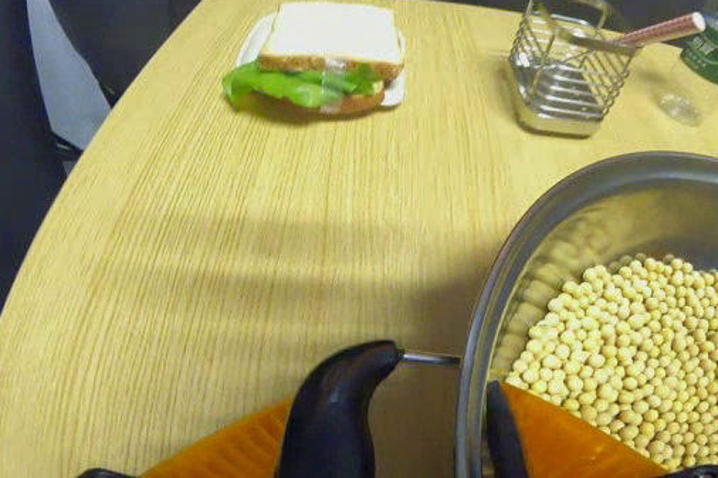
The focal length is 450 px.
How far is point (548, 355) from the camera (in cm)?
16.9
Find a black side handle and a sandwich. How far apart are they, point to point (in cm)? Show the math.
Black side handle: pixel (324, 460), depth ~ 8.5 cm
Sandwich: pixel (324, 65), depth ~ 30.5 cm
Gap across the image ~ 16.8 cm
Depth gap = 30.5 - 8.5 = 22.0 cm
Distance = sqrt(gap across the image**2 + depth gap**2) = sqrt(16.8**2 + 22.0**2) = 27.7 cm
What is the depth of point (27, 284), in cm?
19.0
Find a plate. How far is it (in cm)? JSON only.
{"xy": [393, 101], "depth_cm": 33.2}
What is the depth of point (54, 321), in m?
0.181
